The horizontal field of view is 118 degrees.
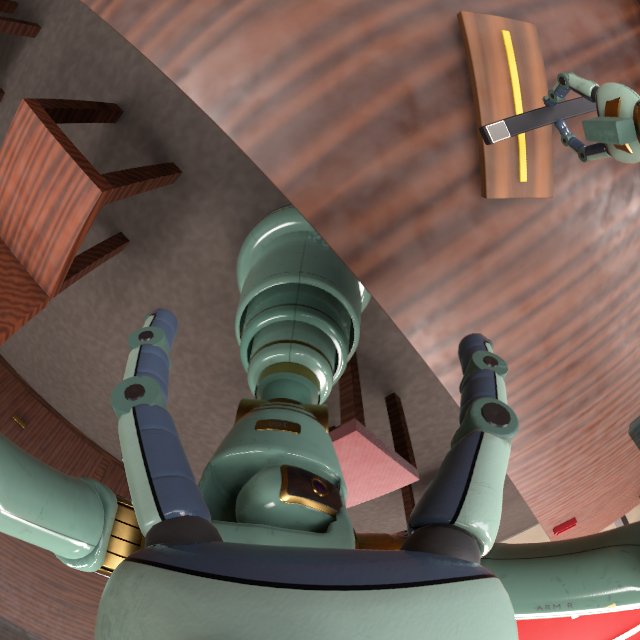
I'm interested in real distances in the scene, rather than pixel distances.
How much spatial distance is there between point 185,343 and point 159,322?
1404 mm

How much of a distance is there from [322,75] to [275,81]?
48mm

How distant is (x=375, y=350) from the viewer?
4.435 ft

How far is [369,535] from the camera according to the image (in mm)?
261

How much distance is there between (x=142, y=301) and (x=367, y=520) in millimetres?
2394

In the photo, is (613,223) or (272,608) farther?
(613,223)

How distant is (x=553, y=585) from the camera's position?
120 mm

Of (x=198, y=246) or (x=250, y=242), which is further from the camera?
(x=198, y=246)

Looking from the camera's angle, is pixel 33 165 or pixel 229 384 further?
pixel 229 384

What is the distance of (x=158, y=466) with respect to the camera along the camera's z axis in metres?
0.042

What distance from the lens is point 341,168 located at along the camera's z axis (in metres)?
0.296

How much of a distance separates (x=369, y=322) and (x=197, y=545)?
1.271 meters

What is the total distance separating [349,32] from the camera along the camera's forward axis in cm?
21.9

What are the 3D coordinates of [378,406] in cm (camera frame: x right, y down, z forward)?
(29.8, 44.1, 152.9)

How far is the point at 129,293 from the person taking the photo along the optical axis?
4.025ft

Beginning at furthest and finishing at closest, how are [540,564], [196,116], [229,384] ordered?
[229,384] → [196,116] → [540,564]

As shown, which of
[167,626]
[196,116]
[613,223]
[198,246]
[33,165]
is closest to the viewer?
[167,626]

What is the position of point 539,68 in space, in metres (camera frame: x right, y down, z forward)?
(0.245, -0.280, 0.204)

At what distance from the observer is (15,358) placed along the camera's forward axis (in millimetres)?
1487

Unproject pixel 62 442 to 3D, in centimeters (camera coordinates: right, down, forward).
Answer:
(-189.8, 90.3, 162.0)

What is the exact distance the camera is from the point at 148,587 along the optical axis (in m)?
0.020

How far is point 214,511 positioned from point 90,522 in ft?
0.611

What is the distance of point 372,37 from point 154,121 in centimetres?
102.4
